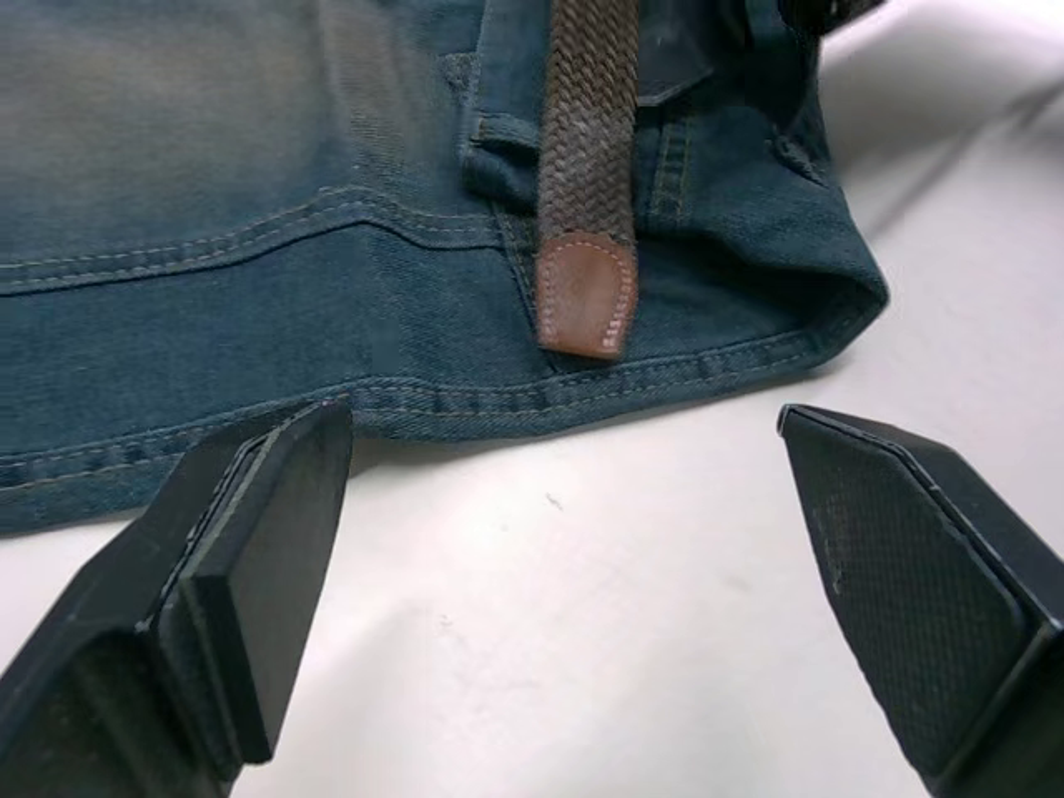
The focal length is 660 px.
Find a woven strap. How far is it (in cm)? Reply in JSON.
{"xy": [586, 265], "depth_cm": 19.0}
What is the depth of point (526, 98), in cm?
22.4
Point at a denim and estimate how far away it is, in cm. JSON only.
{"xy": [268, 206], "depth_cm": 20.9}
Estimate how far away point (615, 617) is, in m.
0.168
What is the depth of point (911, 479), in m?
0.071
